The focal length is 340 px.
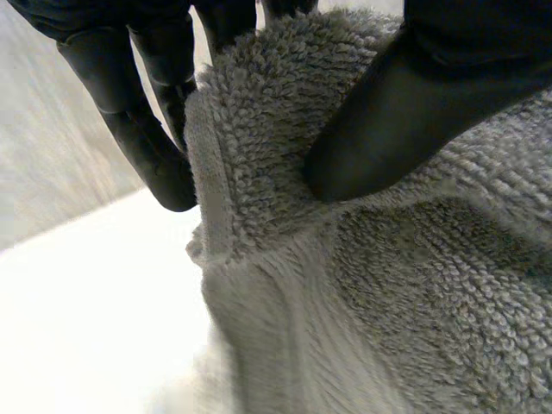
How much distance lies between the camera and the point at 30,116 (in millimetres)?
486

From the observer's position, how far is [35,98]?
0.486 meters

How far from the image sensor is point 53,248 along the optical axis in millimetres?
489

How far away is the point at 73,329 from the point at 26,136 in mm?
334

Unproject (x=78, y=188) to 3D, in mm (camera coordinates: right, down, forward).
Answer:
(-319, -35, 542)

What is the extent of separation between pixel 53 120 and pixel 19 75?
6.9 cm

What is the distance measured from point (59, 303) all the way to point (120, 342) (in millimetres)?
125

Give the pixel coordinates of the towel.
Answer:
(362, 285)

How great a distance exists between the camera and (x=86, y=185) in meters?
0.547

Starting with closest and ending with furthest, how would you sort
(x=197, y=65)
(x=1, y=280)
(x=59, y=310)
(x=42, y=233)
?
(x=59, y=310) → (x=1, y=280) → (x=42, y=233) → (x=197, y=65)

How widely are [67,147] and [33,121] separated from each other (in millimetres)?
56

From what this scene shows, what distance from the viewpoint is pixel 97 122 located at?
54.4 cm

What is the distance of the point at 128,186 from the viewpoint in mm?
591

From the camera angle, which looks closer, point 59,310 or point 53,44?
point 59,310

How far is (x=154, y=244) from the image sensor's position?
1.359 ft

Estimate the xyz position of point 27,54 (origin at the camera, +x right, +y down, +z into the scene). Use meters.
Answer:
(-0.351, -0.218, 0.472)

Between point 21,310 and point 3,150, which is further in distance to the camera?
point 3,150

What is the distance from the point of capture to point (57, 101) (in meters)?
0.503
